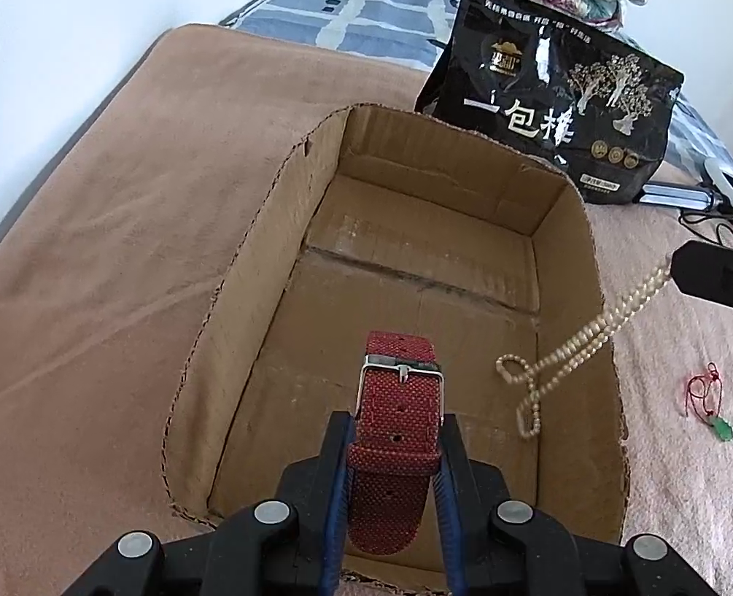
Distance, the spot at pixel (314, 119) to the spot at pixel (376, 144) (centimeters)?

~9.5 cm

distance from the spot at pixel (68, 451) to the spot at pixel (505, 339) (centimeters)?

~24.4 cm

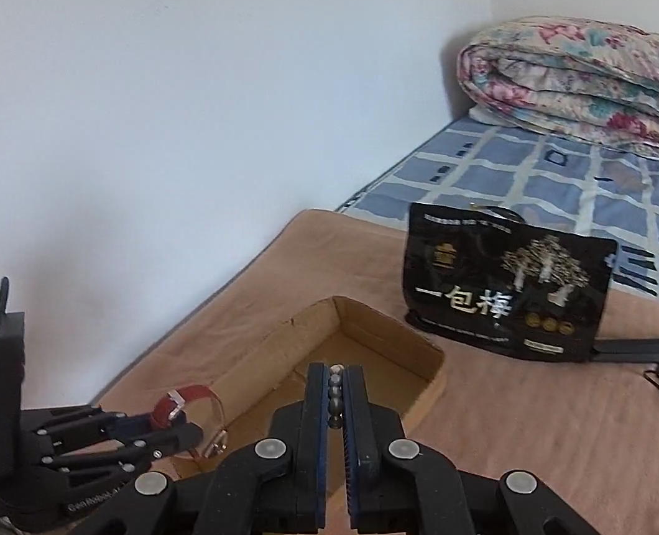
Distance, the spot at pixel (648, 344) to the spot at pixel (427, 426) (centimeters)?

~28.2 cm

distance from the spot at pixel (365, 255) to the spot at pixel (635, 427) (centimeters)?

~44.8 cm

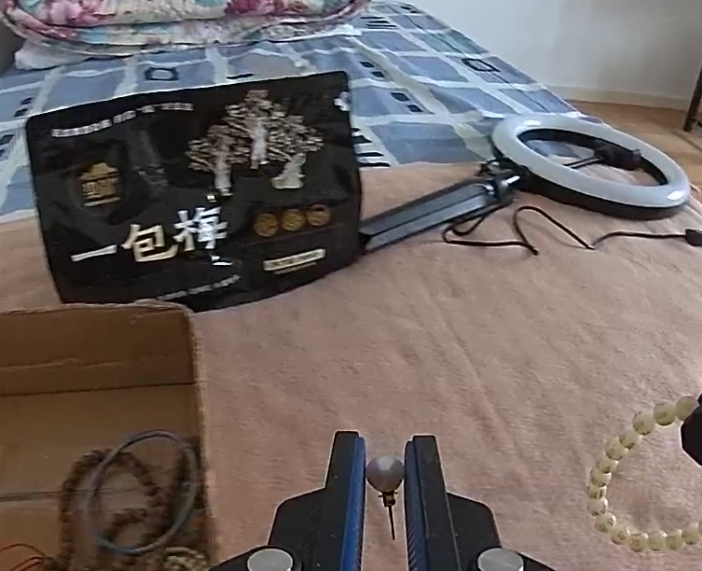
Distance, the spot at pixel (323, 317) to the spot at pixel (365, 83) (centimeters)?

~56.7 cm

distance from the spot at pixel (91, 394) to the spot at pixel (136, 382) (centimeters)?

~3.1 cm

